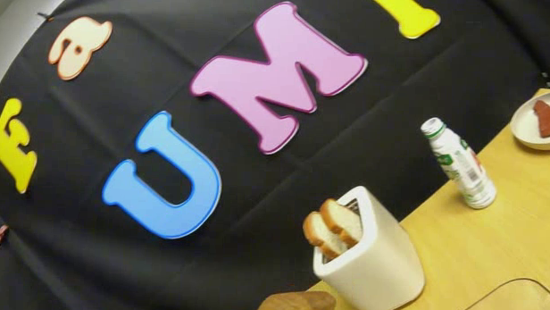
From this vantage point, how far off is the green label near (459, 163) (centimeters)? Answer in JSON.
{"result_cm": 41.5}
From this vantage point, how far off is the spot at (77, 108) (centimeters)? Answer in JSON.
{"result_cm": 71.5}
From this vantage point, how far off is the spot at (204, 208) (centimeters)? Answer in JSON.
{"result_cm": 72.2}
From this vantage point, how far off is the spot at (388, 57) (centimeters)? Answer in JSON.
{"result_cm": 66.3}
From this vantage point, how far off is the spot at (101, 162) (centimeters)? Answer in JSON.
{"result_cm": 71.3}
